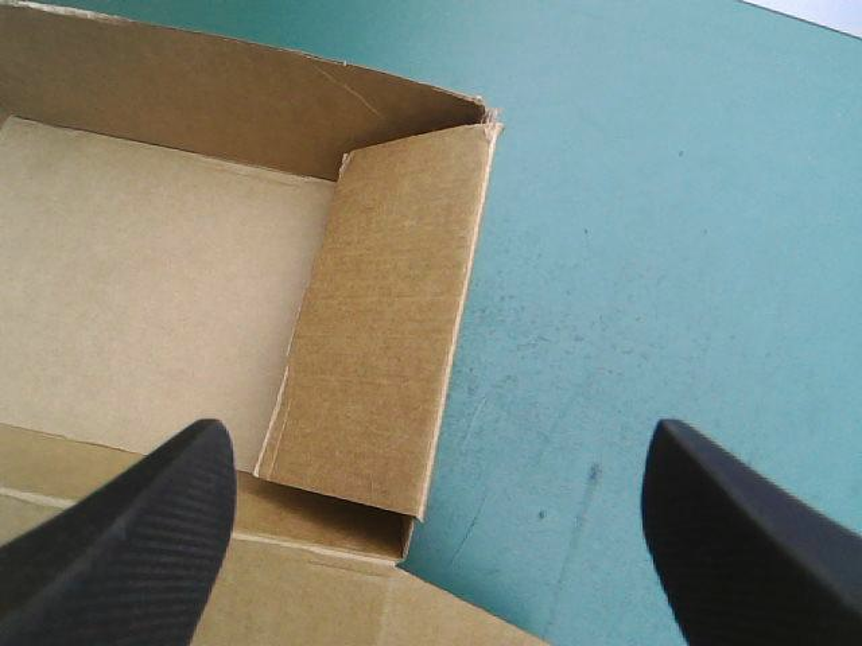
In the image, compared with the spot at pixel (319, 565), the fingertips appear higher.
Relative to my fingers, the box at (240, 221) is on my left.
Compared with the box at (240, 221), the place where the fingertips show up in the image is lower.
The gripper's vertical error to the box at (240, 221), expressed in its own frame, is 1.0 inches down.
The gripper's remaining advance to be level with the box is 10.8 inches.
